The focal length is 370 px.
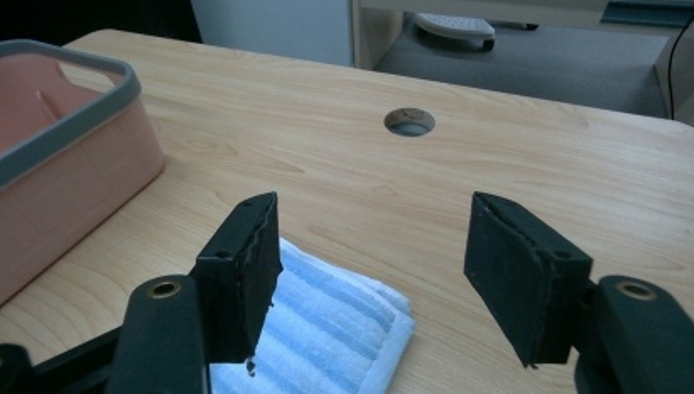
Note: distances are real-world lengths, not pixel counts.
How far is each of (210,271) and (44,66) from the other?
0.399 meters

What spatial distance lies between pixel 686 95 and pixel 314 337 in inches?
61.30

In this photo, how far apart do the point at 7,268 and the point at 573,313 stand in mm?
307

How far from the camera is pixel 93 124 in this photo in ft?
0.816

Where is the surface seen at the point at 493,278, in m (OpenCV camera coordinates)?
(0.035, 0.019, 0.087)

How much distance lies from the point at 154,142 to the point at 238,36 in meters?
1.434

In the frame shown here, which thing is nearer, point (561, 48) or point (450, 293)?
point (450, 293)

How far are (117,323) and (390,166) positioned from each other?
0.228 metres

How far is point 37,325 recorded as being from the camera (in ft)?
0.749

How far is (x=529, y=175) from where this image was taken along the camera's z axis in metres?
0.301

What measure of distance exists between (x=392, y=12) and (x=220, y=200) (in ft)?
5.426

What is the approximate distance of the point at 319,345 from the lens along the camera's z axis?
195mm

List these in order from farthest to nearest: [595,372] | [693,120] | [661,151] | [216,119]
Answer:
[693,120], [216,119], [661,151], [595,372]

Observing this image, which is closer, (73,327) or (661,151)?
(73,327)

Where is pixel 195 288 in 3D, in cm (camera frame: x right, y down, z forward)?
(-2.8, 1.7, 6.6)

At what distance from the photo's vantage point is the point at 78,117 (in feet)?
0.781

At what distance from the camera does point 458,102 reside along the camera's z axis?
381mm

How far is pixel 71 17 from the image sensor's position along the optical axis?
119.9 cm

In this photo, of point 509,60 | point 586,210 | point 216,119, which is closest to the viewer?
point 586,210

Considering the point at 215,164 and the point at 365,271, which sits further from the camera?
the point at 215,164

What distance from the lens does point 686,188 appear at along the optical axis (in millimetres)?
282

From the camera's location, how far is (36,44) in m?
0.326

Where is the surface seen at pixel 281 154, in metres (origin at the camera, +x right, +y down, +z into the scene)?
(-0.060, -0.039, 0.335)
